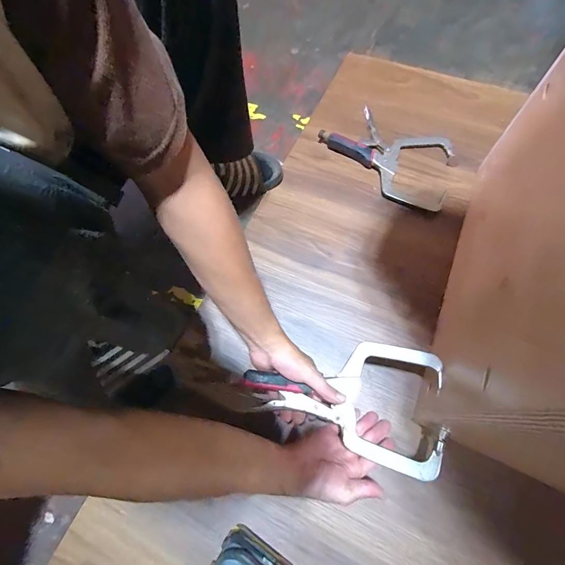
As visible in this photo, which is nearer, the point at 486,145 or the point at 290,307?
the point at 290,307

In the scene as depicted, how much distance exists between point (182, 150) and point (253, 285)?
166 mm

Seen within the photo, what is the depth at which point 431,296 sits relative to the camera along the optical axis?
568 millimetres

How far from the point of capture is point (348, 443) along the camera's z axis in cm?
42.1

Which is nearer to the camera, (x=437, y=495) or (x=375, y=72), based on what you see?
(x=437, y=495)

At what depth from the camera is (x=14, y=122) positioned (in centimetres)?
20.0

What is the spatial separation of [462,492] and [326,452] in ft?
0.70

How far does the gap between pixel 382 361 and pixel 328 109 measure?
24.14 inches

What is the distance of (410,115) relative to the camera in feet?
2.50

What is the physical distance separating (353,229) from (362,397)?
12.59 inches

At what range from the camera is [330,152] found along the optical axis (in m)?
0.72

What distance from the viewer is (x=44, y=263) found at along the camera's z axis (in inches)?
21.22

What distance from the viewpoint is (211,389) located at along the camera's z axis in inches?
21.01

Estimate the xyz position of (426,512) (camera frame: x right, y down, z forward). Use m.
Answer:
(0.207, 0.330, 0.450)

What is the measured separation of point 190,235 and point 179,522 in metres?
0.43

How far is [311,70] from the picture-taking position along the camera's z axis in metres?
0.84

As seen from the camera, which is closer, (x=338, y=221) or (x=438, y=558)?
(x=438, y=558)

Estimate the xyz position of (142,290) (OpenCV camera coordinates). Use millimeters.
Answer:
(-272, 16, 606)

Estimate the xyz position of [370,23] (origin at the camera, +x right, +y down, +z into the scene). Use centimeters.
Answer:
(27.1, -79.6, 96.2)

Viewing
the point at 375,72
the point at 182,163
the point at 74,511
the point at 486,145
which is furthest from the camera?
the point at 375,72

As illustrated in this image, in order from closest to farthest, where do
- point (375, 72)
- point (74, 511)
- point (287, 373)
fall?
1. point (287, 373)
2. point (74, 511)
3. point (375, 72)

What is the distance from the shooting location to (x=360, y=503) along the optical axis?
0.46 metres

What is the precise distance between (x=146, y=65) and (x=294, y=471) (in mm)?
456
